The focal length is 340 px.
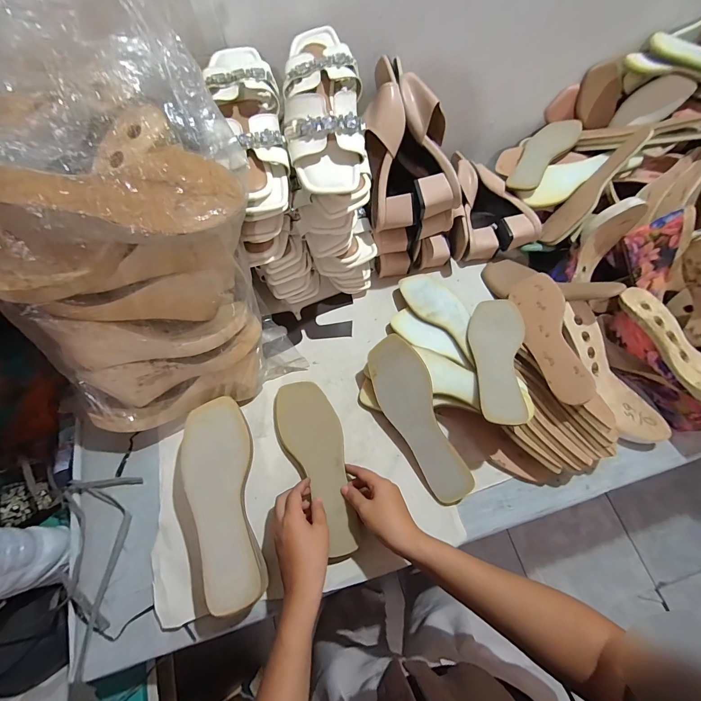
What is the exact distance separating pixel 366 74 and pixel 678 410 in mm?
719

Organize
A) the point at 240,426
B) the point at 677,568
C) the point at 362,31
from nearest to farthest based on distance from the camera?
the point at 240,426, the point at 362,31, the point at 677,568

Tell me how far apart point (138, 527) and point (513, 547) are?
110.0 centimetres

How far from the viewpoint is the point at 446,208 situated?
1.717 ft

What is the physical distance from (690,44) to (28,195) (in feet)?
3.38

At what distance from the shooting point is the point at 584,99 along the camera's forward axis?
0.67 meters

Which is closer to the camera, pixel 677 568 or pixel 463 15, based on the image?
pixel 463 15

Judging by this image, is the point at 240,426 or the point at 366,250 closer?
the point at 240,426

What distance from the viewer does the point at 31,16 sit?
26.8cm

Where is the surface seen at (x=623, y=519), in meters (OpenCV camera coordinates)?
(0.925, 0.573, 1.149)

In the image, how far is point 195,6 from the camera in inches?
16.79

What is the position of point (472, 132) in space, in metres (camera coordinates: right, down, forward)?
(0.246, -0.440, 0.681)

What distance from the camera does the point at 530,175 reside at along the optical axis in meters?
0.65

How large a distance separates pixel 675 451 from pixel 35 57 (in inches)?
36.80

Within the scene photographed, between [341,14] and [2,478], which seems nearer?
[341,14]

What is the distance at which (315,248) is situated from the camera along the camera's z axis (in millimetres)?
526

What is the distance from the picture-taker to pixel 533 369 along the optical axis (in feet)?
1.75

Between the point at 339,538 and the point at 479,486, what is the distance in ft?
0.72

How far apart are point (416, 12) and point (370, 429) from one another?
65.1cm

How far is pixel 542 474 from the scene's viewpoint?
1.667 ft

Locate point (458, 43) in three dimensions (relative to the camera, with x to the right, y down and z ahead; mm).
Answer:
(179, -508, 561)

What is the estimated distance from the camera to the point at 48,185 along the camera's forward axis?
0.28 meters

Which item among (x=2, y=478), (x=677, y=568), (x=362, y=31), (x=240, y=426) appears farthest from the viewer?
(x=677, y=568)
